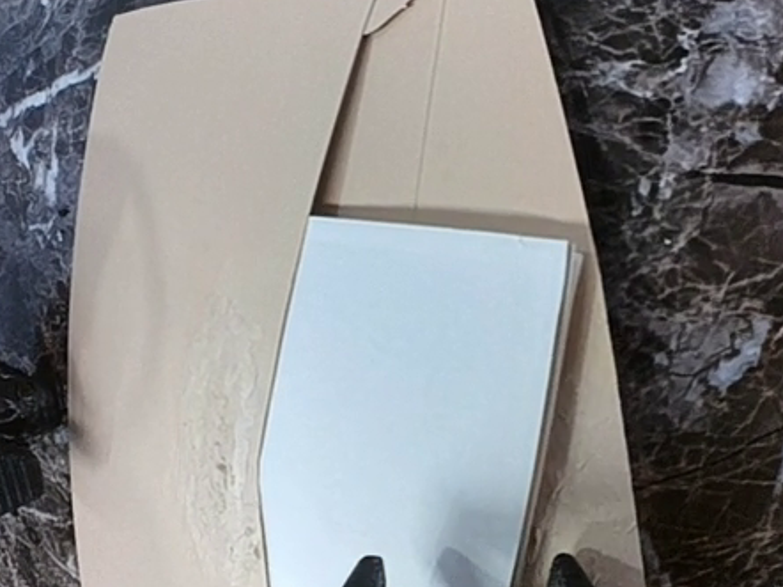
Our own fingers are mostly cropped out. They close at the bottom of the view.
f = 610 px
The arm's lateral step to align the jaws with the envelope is 0.6 inches left.
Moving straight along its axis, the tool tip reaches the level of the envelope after 2.4 inches.
